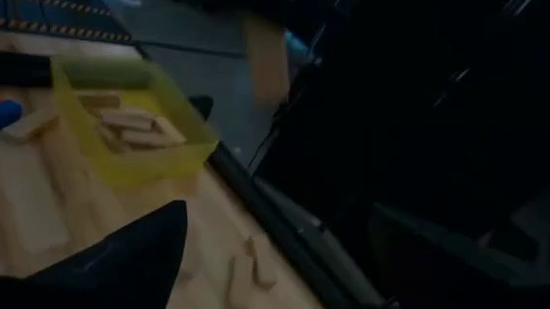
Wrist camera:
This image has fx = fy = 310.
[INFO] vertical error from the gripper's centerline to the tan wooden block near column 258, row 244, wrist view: 216 mm down
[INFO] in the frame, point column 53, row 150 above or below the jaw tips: above
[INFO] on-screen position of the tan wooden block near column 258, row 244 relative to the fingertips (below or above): below
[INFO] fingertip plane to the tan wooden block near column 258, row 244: 285 mm
